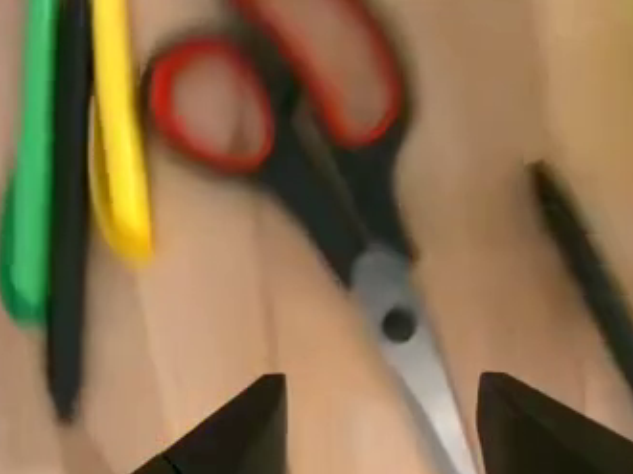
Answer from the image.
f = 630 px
Input: How long is a straight line from the fingertips to the black pen at 618,323? [inches] Roughly is fine.
Output: 4
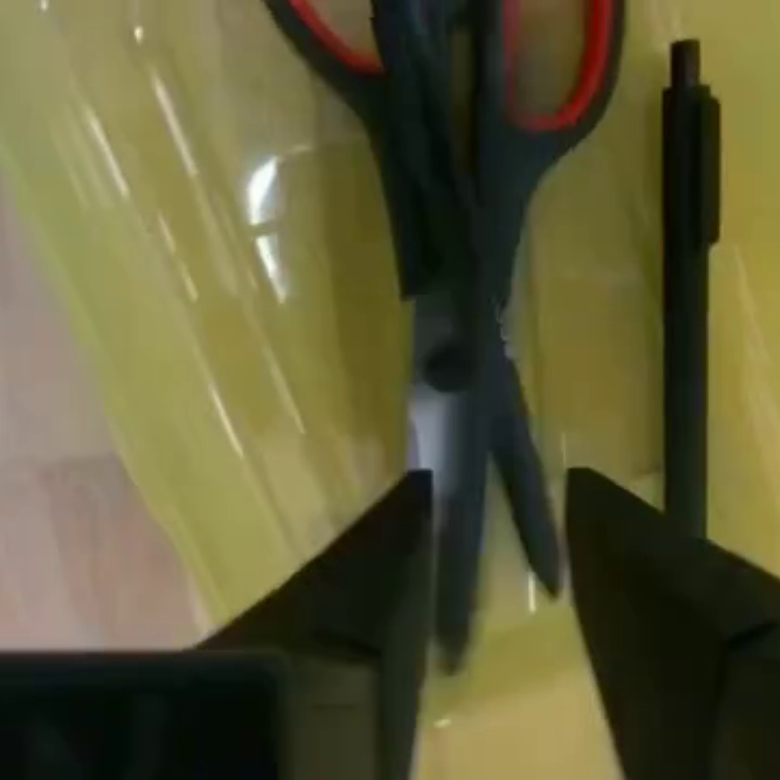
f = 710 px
Input: How long is a straight line from the fingertips to the black pen at 690,282? [inches] Roughly is fine.
Output: 3
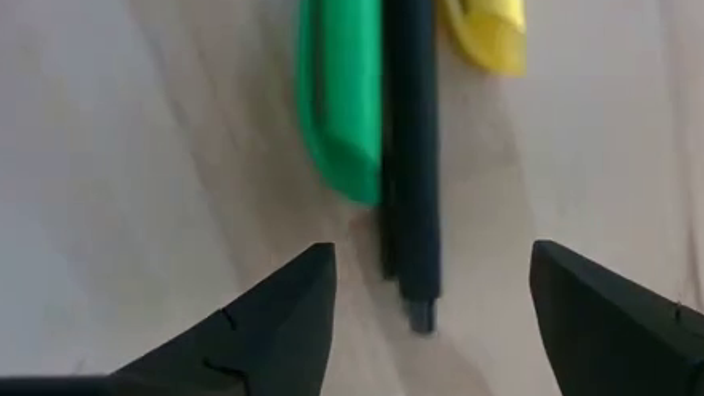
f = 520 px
Input: How long is a straight line from the fingertips to the green marker at 340,48? [inches] Roughly is fine.
Output: 2
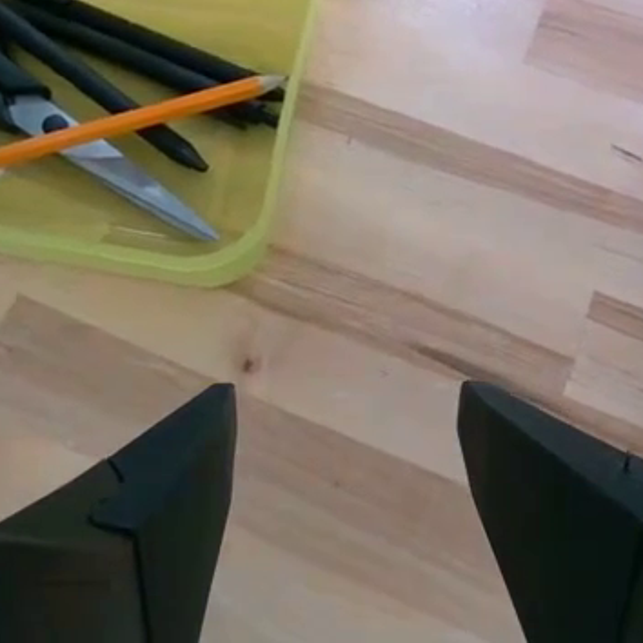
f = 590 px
Input: How long is a straight line from the fingertips to the orange pencil at 53,138? [inches] Roughly is fine.
Output: 7
